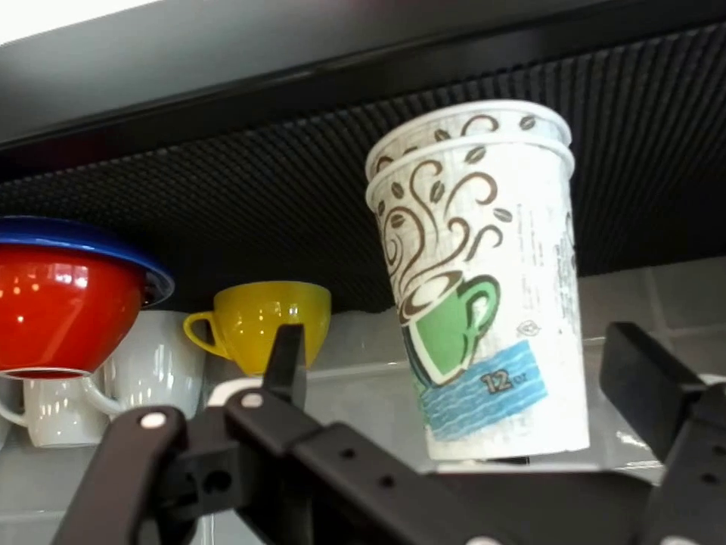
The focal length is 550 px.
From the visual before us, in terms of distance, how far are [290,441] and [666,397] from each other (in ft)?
0.29

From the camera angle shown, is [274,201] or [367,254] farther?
[367,254]

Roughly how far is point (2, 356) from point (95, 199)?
9.2 cm

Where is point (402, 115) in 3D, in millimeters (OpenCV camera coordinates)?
(15, -59, 208)

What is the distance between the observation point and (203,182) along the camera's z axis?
0.25 m

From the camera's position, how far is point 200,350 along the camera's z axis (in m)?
0.48

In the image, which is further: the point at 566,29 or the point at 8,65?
the point at 8,65

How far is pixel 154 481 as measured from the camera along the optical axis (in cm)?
9.2

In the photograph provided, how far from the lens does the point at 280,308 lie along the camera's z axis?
15.87 inches

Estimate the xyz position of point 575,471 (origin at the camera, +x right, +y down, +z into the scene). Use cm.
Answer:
(3.7, 3.4, 9.6)

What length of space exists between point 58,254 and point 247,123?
12.5cm

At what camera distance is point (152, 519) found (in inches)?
3.33

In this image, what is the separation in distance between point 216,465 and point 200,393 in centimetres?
42.9

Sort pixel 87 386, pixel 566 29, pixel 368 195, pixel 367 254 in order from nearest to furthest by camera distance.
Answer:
pixel 566 29 < pixel 368 195 < pixel 367 254 < pixel 87 386

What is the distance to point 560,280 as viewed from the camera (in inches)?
8.03

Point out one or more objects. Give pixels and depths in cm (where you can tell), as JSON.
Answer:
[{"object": "red cup", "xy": [47, 311], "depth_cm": 26.4}, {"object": "outer cup", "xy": [537, 288], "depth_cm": 19.8}, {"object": "inner cup", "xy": [463, 129], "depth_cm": 20.4}, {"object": "yellow cup", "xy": [272, 313]}]

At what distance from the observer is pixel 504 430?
0.19 meters

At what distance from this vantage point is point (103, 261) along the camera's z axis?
0.28 metres
